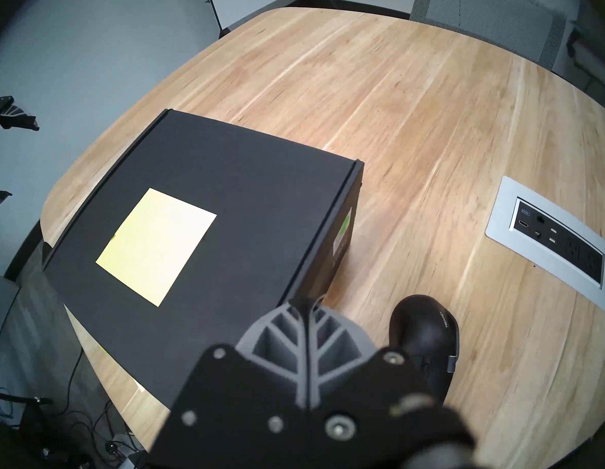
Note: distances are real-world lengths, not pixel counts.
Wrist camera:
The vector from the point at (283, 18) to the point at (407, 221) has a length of 73.7 cm.
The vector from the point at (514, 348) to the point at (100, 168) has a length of 75.5 cm.
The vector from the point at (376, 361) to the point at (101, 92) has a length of 206.4 cm.
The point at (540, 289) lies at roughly 26.7 cm from the camera.
